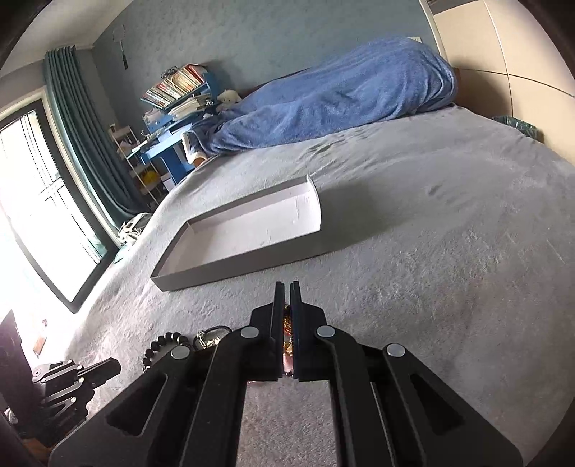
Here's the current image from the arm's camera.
[request] Depth-wise, which is further back, the point at (128, 215) or the point at (234, 204)?
A. the point at (234, 204)
B. the point at (128, 215)
[reply] B
[request] Which has more distance from the camera: the point at (190, 100) or the point at (302, 121)?
A. the point at (302, 121)
B. the point at (190, 100)
[reply] B
[request] How much farther off is the point at (245, 151) than the point at (255, 179)?
A. 43 centimeters
B. 22 centimeters
C. 86 centimeters
[reply] A
[request] Give me the depth of the point at (175, 160).
A. 73 centimeters
B. 188 centimeters
C. 46 centimeters
D. 117 centimeters
[reply] B
